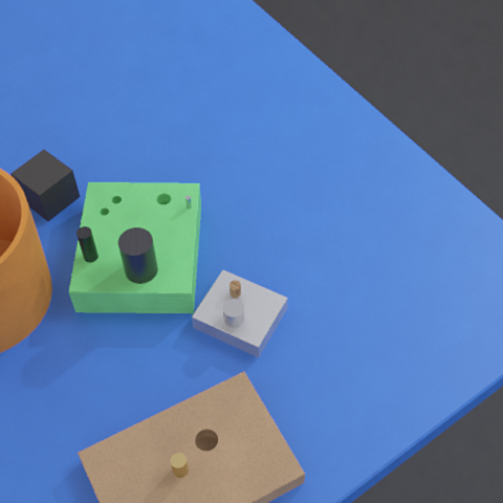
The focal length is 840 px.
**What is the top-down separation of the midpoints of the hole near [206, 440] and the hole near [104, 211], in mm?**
244 mm.

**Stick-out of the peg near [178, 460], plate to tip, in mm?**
21 mm.

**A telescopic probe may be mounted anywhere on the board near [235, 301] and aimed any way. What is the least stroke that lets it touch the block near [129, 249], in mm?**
7 mm.

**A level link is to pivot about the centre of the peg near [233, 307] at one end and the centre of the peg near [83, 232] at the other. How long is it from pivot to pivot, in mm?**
141 mm.

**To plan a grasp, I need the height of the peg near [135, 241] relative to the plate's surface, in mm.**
43 mm.

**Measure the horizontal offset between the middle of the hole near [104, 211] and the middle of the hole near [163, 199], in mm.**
57 mm.

